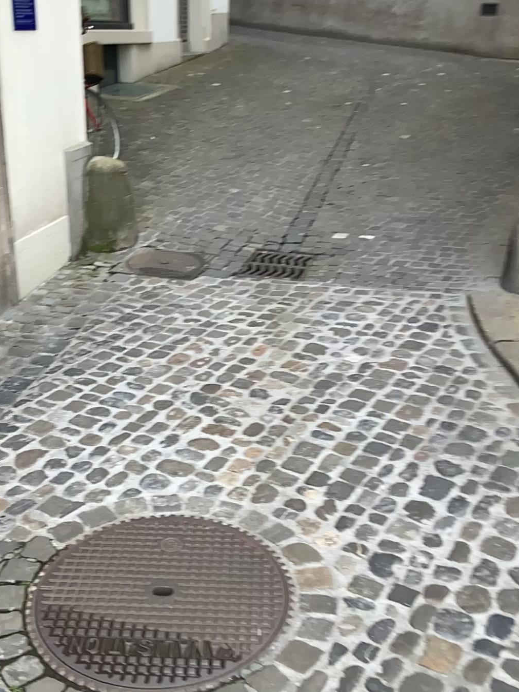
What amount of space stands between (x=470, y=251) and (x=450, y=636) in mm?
3300

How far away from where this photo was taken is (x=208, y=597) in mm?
2215

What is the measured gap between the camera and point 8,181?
13.5 ft

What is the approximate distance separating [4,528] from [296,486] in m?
0.95

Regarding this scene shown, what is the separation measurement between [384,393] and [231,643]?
1.52m

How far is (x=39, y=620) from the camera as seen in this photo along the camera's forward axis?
2.10 meters

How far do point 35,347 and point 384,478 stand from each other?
1.84 m

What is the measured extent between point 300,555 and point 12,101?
9.29 feet

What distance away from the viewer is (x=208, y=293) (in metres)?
4.50

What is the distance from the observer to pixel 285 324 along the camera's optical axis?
13.3 ft

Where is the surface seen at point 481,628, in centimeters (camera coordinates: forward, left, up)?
(212, -58, -73)

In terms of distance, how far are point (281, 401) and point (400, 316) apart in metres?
1.13

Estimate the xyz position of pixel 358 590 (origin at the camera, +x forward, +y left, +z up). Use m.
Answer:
(2.25, -0.27, -0.67)

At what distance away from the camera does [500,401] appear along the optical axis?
3.30 metres

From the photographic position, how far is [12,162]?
417 cm

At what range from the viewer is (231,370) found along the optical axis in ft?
11.6

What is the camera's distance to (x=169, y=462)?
9.34ft

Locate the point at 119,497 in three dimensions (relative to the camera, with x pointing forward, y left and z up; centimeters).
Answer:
(265, 46, -50)
